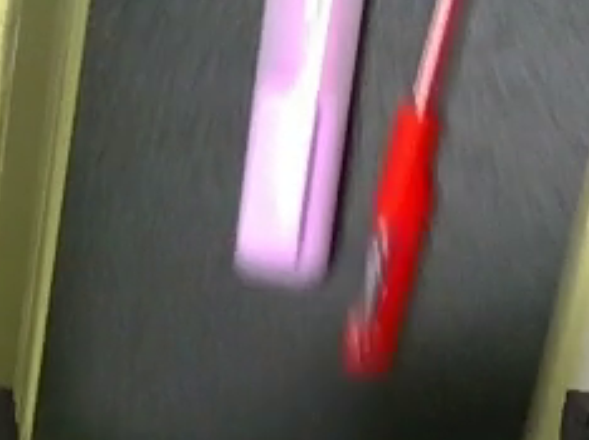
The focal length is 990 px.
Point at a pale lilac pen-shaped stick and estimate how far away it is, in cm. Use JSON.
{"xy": [308, 18], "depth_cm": 22.9}
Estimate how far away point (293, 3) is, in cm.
22.9
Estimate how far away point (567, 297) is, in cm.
20.7
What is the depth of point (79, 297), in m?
0.275
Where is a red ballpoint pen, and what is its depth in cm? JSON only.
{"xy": [419, 152], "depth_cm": 23.4}
